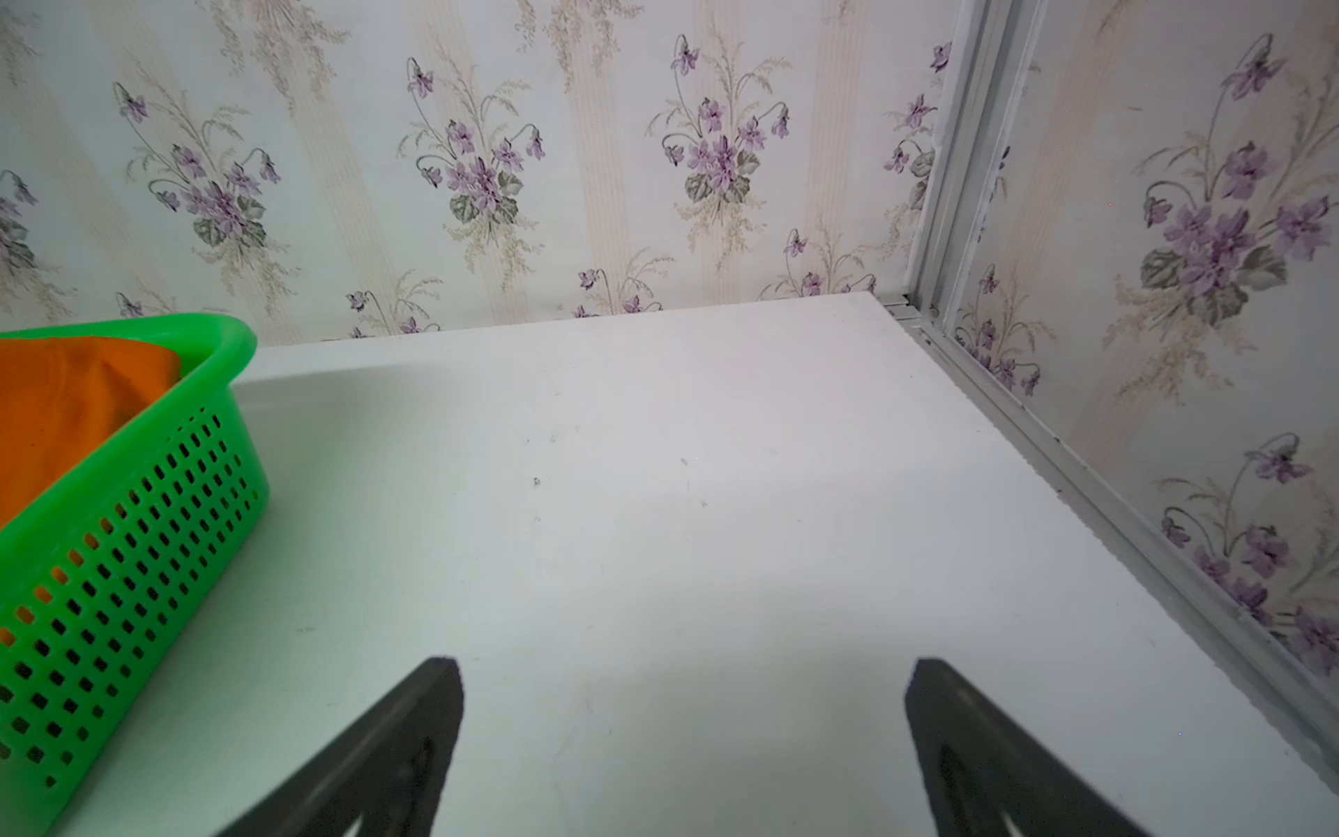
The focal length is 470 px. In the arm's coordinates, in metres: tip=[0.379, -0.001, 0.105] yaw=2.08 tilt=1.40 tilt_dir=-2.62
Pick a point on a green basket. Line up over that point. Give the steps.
Green basket: pixel (118, 550)
Where the gripper would land: below the image
Gap right in the image: about -0.229 m
Gap up in the image: about 0.073 m
Image right, in the arm's axes = (cos(yaw), sin(yaw)) = (cos(2.08), sin(2.08)) = (-0.487, 0.873)
Image up, in the arm's axes = (-sin(yaw), cos(yaw)) = (-0.873, -0.487)
Move = gap right * image right + gap up * image up = -0.229 * (-0.487, 0.873) + 0.073 * (-0.873, -0.487) = (0.048, -0.235) m
New position = tip + move = (0.379, -0.001) + (0.048, -0.235) = (0.427, -0.236) m
Distance to move = sqrt(0.048^2 + (-0.235)^2) = 0.240 m
Already lined up (within 0.02 m)? 0.240 >= 0.02, so no
